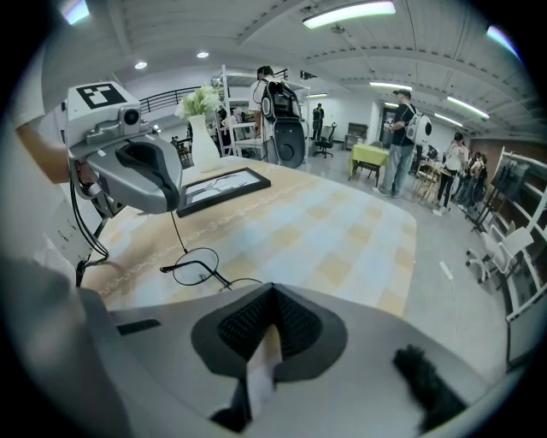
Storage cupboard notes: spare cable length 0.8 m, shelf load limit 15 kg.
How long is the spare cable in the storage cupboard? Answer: 0.8 m
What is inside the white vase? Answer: Pale flowers with some green
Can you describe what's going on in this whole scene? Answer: A gripper camera looks across a table with a checked pattern, where there is a vase of flowers and a dark-framed flat item, with another gripper-like device held on the left. Behind it is a large indoor room with ceiling lights, shelves, chairs and several people standing around.
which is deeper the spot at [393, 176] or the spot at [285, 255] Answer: It would be the spot at [393, 176].
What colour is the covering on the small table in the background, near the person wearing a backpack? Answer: Yellow-green
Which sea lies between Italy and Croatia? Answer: The Adriatic Sea
